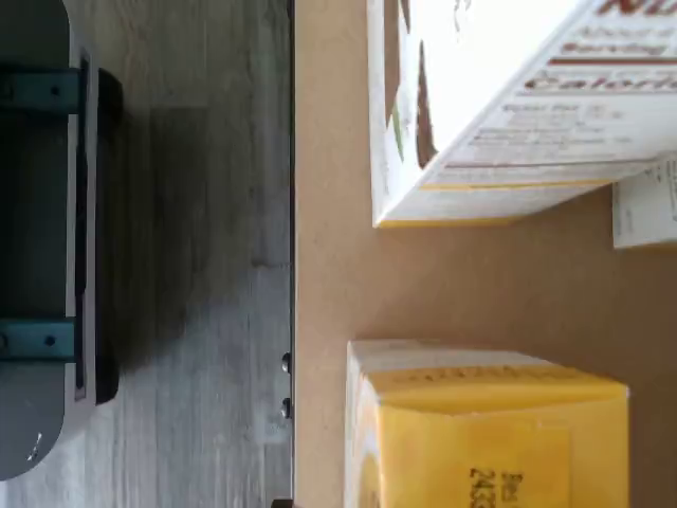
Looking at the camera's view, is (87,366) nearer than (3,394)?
No

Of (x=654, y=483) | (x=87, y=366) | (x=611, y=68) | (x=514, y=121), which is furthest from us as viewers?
(x=87, y=366)

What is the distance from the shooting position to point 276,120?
974 millimetres

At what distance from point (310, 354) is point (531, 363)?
109 mm

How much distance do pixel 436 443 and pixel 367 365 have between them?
50 mm

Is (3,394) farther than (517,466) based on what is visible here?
Yes

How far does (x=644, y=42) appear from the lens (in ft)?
0.22

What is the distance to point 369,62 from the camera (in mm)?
242

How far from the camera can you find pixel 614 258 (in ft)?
0.81

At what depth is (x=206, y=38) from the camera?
0.97 m

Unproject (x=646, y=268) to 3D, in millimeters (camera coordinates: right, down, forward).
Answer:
(116, 1, 248)

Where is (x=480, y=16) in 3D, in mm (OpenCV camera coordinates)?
(17, -32, 81)

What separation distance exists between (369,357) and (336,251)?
0.07m

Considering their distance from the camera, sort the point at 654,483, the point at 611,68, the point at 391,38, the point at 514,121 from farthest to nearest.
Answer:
1. the point at 654,483
2. the point at 391,38
3. the point at 514,121
4. the point at 611,68

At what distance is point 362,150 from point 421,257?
4.7cm

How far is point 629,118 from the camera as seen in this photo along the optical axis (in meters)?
0.10

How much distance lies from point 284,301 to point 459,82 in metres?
0.87

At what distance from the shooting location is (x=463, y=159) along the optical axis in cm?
12.0

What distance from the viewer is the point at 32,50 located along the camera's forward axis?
0.63m

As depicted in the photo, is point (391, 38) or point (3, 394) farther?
point (3, 394)

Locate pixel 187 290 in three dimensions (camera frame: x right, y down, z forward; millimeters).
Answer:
(-238, 37, 948)

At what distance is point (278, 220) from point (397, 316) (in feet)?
2.42

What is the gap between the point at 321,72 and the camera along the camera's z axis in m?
0.25
